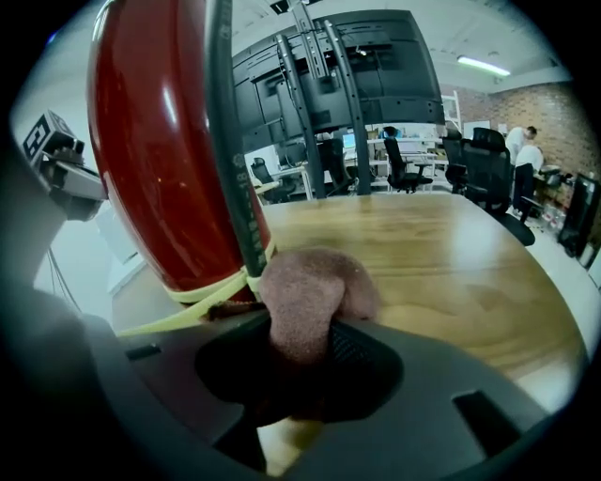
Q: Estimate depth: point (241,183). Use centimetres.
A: About 7.4 cm.
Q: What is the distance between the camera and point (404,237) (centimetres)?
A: About 20.0 cm.
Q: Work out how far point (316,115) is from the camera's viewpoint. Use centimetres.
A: About 52.1 cm.
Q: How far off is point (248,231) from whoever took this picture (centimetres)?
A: About 8.4 cm.
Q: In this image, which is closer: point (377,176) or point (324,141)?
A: Point (324,141).
